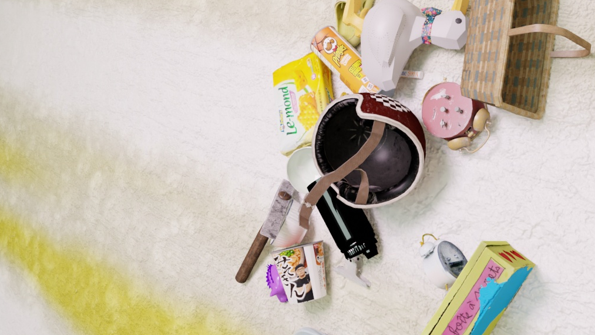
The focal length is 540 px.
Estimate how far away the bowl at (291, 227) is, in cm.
127.5
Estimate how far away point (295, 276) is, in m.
1.17
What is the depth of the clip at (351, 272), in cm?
118.9
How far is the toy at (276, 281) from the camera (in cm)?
130.1
